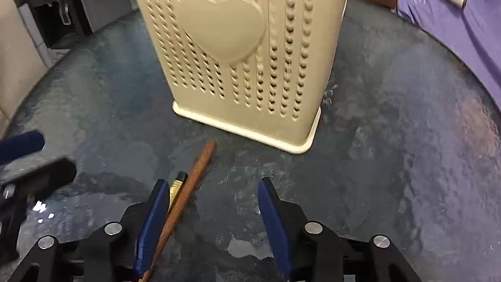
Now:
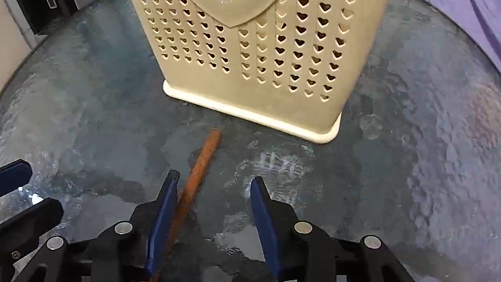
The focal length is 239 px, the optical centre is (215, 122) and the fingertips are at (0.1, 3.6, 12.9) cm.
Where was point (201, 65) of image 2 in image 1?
[203, 91]
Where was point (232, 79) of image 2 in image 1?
[227, 102]
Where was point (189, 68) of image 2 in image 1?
[194, 93]
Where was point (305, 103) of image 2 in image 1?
[282, 121]
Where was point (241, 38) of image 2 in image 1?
[232, 73]
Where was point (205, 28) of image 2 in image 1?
[206, 64]
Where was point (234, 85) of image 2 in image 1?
[229, 107]
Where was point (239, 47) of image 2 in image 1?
[231, 79]
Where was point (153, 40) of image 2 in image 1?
[166, 70]
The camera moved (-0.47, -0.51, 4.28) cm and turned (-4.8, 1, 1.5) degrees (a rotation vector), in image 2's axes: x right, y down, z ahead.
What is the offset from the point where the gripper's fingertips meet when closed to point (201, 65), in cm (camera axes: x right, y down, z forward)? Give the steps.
Match in image 1: (203, 91)
Lens distortion: small
With the camera's turn undone = (203, 91) rotated by (4.8, -1, -1.5) degrees = (198, 71)
Parallax in y = 71 − 65 = 6 px, too small to triangulate
Depth by eye ≈ 14.1 cm
Right of the camera = (x − centre x) × depth ÷ focal length = (201 − 215) × 14.1 ÷ 239 = -0.8 cm
Down from the camera = (y − centre y) × depth ÷ focal length = (65 − 122) × 14.1 ÷ 239 = -3.4 cm
Offset = (right, down, depth) − fingertips = (-0.8, -3.4, 14.1) − (0.1, 3.6, 12.9) = (-0.9, -7.0, 1.2) cm
Between the fingers? no
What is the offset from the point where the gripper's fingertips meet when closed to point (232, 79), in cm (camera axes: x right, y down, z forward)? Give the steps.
Match in image 1: (227, 102)
Lens distortion: small
With the camera's turn undone = (227, 102) rotated by (4.8, -1, -1.5) degrees = (222, 81)
Parallax in x = 222 − 232 = -10 px
Pixels from centre = 222 − 215 = 7 px
Depth = (focal length × move right − pixels from centre × move ahead) ÷ parallax = (239 × (-0.47) − 7 × 4.28) ÷ (-10) = (-112.33 − 29.96) ÷ (-10) = -142.29 ÷ (-10) = 14.2 cm
Right of the camera = (x − centre x) × depth ÷ focal length = (232 − 215) × 14.2 ÷ 239 = 1.0 cm
Down from the camera = (y − centre y) × depth ÷ focal length = (79 − 122) × 14.2 ÷ 239 = -2.6 cm
Offset = (right, down, depth) − fingertips = (1.0, -2.6, 14.2) − (0.1, 3.6, 12.9) = (0.9, -6.2, 1.3) cm
Between the fingers? no
